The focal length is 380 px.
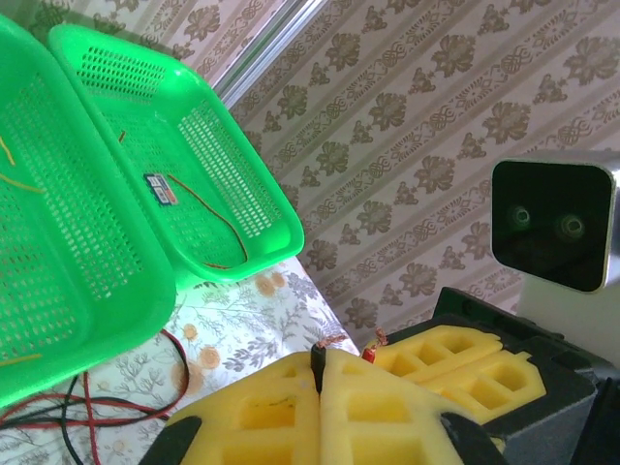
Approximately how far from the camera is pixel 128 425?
0.34 metres

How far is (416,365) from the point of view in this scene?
0.11 metres

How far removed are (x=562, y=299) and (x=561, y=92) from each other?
561 millimetres

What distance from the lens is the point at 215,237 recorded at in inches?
22.74

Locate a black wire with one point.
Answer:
[317,359]

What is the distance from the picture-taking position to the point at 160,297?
1.099 ft

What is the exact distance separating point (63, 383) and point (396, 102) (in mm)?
615

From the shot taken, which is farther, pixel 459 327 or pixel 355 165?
pixel 355 165

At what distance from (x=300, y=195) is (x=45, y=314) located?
50.9 centimetres

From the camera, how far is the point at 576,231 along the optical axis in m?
0.12

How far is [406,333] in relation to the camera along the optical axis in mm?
128

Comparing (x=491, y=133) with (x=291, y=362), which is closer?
(x=291, y=362)

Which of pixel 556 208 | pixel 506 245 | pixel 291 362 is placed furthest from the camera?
pixel 506 245

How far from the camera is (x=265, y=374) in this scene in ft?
0.26

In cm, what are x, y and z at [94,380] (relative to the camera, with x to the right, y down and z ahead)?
(-20.2, 13.5, 34.4)

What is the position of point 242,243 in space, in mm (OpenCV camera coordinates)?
(-115, 17, 615)

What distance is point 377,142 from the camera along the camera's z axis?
69.0 centimetres

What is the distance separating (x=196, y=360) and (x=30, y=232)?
0.715 ft
